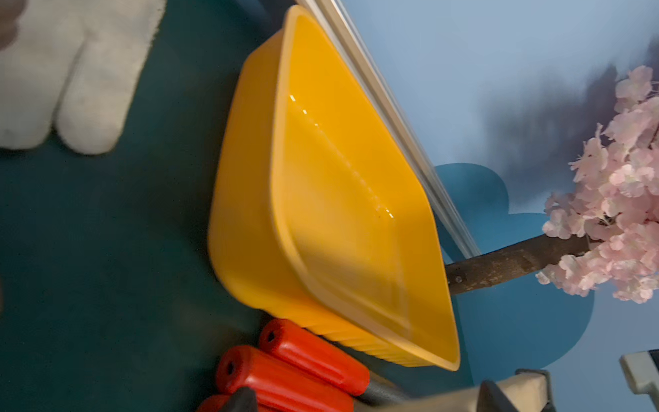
range to pixel (163,241) ... 19.0 centimeters
pixel (0,47) distance to camera ... 14.8 centimeters
deeper object, pixel (492,264) vs pixel (605,165) ... pixel (492,264)
